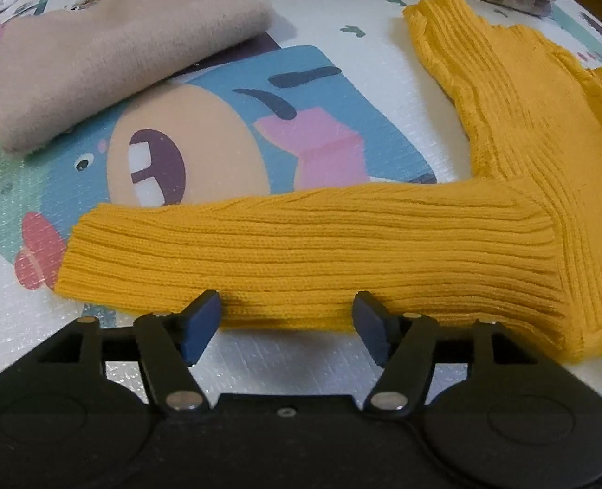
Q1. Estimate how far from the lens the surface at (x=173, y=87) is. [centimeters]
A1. 24.2 cm

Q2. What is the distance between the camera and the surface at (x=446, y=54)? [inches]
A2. 10.0 in

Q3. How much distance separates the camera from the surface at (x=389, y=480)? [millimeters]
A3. 45 mm

